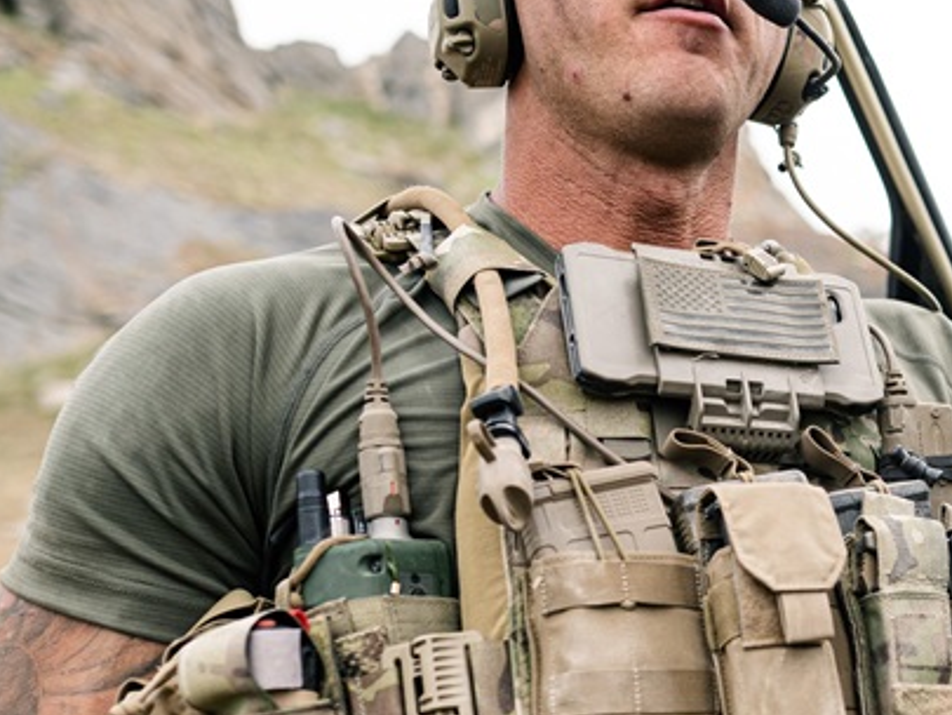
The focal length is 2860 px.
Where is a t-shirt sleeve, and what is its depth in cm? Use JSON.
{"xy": [170, 455], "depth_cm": 133.9}
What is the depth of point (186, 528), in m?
1.349
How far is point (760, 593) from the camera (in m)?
1.287
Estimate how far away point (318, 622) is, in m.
1.285
